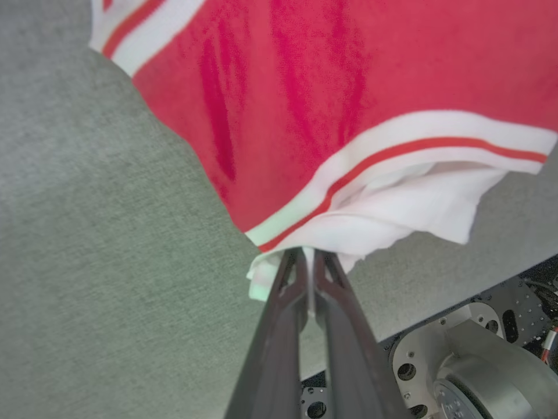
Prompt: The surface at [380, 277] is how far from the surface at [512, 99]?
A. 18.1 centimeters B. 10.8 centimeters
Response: B

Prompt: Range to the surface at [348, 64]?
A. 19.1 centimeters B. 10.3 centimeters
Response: B

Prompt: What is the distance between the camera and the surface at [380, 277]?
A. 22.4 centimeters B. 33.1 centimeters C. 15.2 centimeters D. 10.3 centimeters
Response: C

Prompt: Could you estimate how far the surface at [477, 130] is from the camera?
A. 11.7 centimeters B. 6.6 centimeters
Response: A

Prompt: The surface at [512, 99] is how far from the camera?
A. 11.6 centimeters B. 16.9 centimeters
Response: A

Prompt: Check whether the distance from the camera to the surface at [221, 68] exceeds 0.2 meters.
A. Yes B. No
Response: B

